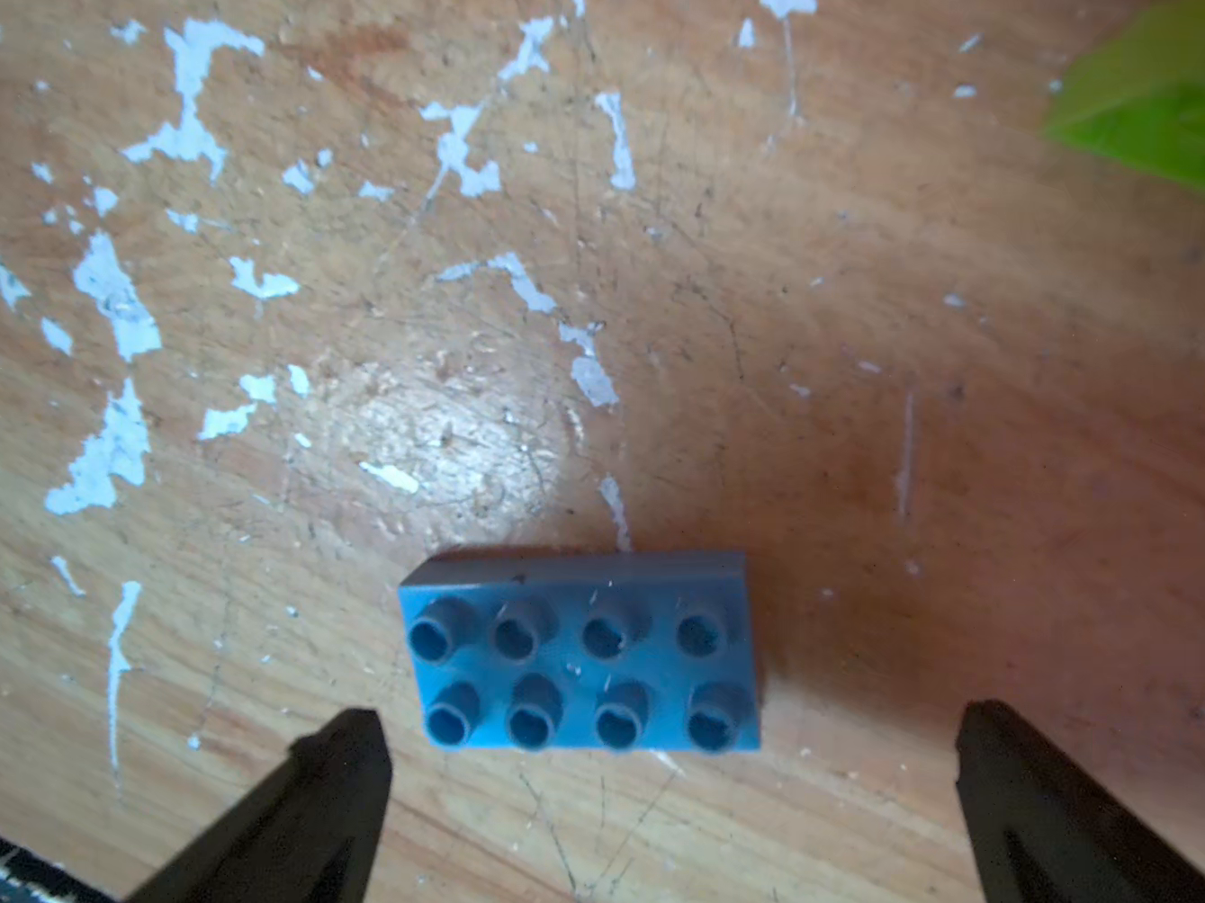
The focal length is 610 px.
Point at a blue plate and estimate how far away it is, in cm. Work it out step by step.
Pixel: (582, 661)
Opposite edges: (411, 654), (754, 652)
Size in pixels = √((754 - 411)² + (654 - 652)²) = 343 px
True size ≈ 6.2 cm
Depth = focal length × true size / size in pixels = 610 × 6.2 / 343 = 11.0 cm
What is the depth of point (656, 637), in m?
0.105
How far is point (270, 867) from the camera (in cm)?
7.2
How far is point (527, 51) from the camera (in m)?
0.099
